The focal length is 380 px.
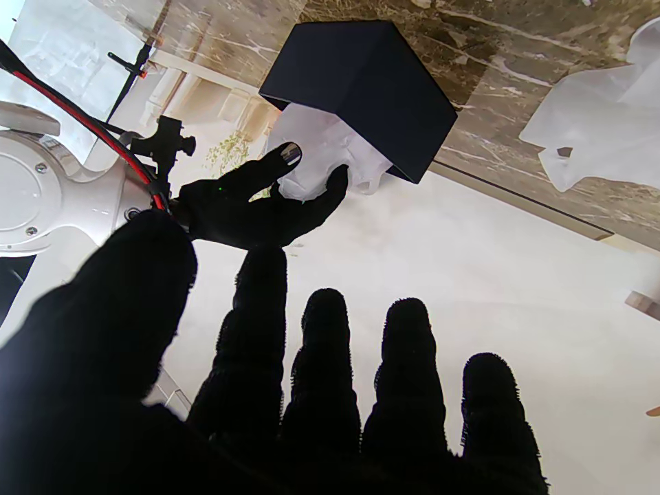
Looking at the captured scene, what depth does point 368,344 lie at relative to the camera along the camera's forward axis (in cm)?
63.0

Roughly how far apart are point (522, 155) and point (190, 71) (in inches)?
31.77

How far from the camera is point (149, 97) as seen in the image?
3.188 ft

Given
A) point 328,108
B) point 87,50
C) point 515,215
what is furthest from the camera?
point 87,50

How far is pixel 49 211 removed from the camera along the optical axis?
0.812 ft

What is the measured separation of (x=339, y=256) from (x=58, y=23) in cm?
232.4

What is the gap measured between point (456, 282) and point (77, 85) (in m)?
2.026

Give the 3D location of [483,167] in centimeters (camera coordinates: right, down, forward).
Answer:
(18.3, -9.6, 46.7)

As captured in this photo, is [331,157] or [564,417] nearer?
[331,157]

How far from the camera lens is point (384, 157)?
0.325 meters

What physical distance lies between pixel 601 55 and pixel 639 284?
410 millimetres

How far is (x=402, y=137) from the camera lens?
1.073 ft

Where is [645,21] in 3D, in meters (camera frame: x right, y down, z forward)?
(0.137, -0.098, 0.172)

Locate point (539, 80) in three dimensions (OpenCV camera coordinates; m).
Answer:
(0.133, -0.107, 0.253)

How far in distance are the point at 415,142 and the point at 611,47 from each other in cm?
15.8

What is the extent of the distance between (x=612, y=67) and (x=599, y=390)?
17.11 inches

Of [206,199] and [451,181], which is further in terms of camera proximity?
[451,181]

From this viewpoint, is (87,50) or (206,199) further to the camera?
(87,50)

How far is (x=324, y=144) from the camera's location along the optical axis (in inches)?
13.05

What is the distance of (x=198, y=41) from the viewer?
0.595 meters

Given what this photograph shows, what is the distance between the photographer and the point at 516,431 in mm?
111

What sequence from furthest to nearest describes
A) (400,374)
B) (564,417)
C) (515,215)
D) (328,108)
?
(515,215) → (564,417) → (328,108) → (400,374)

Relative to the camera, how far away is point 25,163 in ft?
0.765
